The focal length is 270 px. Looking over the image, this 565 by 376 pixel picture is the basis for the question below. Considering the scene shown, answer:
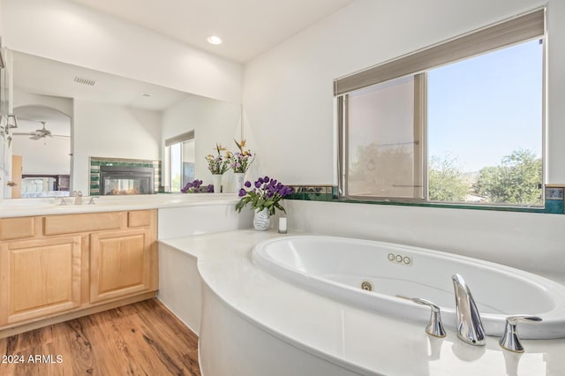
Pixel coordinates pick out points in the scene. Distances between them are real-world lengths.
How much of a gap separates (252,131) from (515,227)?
8.14 feet

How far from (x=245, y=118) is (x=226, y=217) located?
4.17ft

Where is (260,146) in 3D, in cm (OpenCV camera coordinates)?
(-24, -47, 304)

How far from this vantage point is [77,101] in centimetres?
223

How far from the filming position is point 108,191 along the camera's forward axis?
2350mm

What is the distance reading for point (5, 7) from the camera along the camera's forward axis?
189 centimetres

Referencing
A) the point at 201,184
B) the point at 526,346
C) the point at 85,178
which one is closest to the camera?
the point at 526,346

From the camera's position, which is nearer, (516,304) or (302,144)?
(516,304)

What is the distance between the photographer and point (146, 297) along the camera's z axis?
2211mm

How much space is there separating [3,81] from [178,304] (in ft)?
6.40

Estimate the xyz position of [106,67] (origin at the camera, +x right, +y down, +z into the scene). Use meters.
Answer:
(-1.50, -1.03, 2.30)

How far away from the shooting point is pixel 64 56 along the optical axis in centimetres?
211

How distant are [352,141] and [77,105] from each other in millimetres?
2318

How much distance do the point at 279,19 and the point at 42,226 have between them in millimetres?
2407

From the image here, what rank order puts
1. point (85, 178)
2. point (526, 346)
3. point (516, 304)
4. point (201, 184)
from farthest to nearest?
point (201, 184)
point (85, 178)
point (516, 304)
point (526, 346)

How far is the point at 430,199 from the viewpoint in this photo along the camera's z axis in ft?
6.01

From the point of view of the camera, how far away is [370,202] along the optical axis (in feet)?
6.89

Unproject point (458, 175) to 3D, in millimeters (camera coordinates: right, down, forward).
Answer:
(1131, -82, 1729)

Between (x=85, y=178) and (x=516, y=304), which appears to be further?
(x=85, y=178)

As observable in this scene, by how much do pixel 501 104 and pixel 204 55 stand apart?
2.70 m

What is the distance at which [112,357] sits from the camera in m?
1.48

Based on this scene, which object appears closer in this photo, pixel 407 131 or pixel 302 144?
pixel 407 131

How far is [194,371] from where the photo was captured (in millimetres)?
1387
